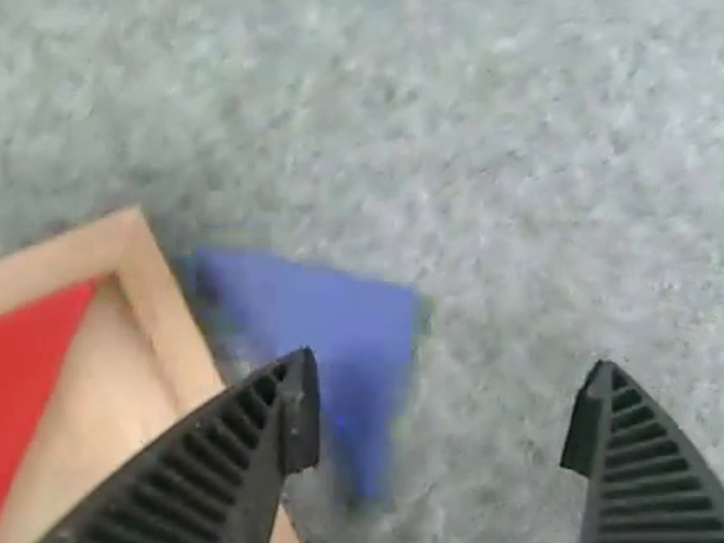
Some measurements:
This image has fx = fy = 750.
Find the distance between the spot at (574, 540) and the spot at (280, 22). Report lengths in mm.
About 142 millimetres, straight-line.
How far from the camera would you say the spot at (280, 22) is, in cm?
Close to 18.3 centimetres.
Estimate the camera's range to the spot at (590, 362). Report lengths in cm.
19.1 centimetres from the camera.
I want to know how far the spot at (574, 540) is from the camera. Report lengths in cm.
About 17.9 centimetres.
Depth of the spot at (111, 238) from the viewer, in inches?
Around 6.3 inches.
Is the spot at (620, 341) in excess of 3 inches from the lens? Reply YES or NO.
YES
